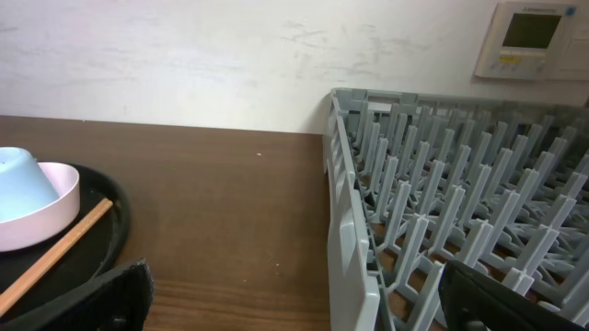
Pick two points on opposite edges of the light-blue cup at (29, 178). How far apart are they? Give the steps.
Actual span ≈ 6.2 cm
Edges: (29, 154), (29, 213)
Apparent span = 213 − 154 = 59 px
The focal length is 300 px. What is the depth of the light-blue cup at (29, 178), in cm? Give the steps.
Depth = focal length × actual span / apparent span = 300 × 6.2 / 59 = 31.5 cm
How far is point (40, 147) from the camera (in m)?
0.514
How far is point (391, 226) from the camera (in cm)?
33.2
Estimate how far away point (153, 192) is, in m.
0.419
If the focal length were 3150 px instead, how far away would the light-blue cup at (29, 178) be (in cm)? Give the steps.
Depth = focal length × actual span / apparent span = 3150 × 6.2 / 59 = 331.0 cm
